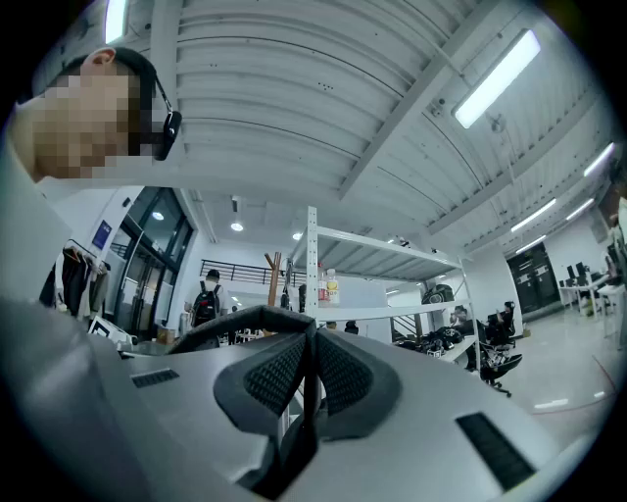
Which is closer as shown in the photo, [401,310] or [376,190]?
[401,310]

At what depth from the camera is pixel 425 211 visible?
206.7cm

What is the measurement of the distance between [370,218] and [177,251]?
597.4 centimetres

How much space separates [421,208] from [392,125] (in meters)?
1.57

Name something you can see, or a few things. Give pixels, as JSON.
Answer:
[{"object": "thin dark strap", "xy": [235, 322]}]

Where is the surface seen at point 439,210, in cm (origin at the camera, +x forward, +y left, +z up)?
(200.1, -212.6, 71.9)

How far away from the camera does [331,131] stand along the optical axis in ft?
3.72

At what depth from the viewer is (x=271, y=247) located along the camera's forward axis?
6341 millimetres

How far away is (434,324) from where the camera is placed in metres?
1.61

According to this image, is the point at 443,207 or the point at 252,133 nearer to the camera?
the point at 252,133

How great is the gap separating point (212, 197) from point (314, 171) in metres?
4.11

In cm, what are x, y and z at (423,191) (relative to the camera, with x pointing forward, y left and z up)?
(171.2, -155.3, 86.3)

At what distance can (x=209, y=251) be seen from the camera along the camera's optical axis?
17.242 feet

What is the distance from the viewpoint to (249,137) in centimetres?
112.9

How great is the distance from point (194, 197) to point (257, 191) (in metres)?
4.13

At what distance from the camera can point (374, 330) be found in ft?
11.49

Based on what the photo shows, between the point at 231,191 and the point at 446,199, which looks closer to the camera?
the point at 231,191

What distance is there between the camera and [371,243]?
2.894 feet
